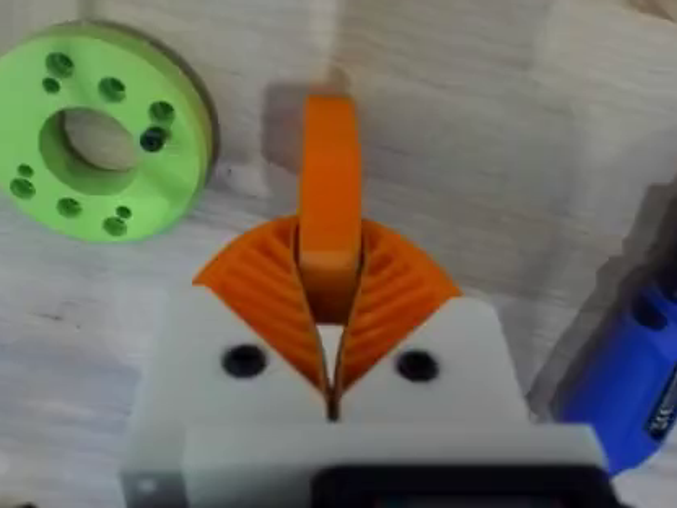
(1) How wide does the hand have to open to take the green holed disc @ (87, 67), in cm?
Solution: 8.4 cm
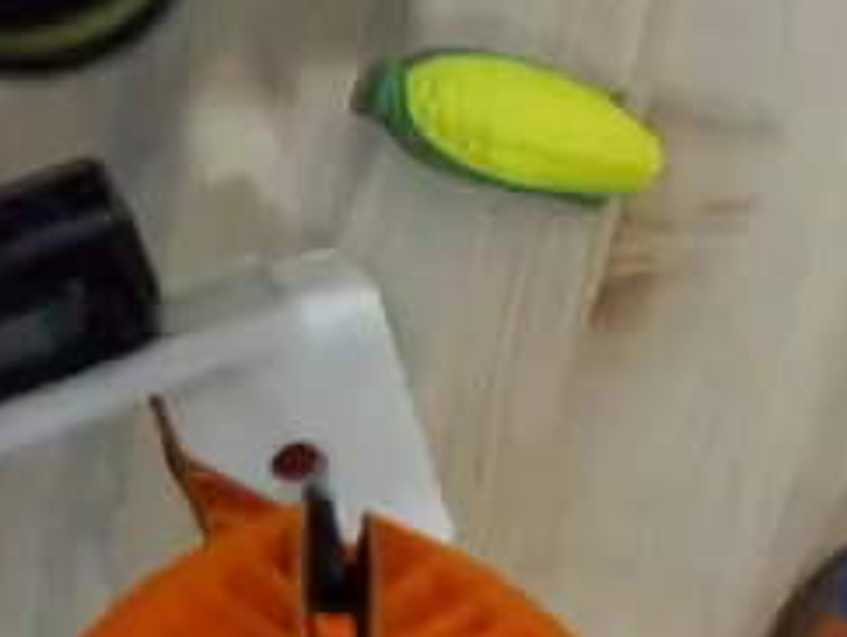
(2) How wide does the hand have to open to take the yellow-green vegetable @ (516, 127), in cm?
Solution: 3.5 cm
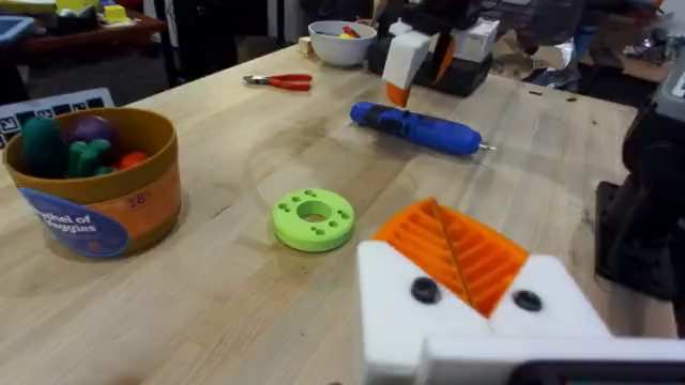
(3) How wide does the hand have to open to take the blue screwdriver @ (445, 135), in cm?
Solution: 4.2 cm
